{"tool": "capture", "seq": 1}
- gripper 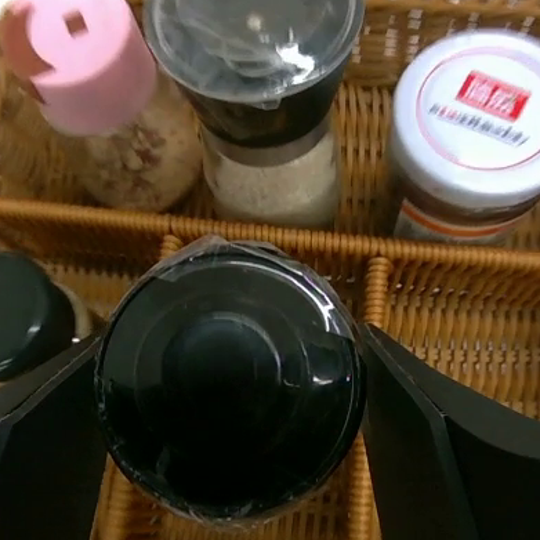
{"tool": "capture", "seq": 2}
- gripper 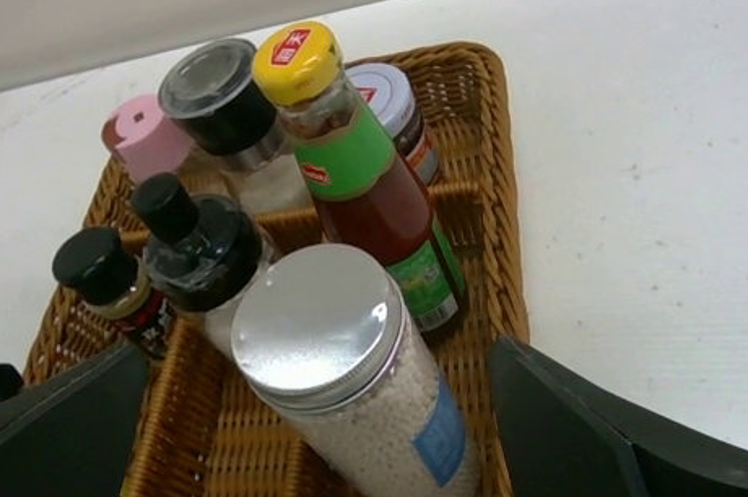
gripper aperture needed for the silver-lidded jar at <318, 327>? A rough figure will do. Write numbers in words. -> fifty-four millimetres
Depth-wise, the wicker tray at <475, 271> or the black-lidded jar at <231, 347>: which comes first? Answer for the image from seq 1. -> the black-lidded jar
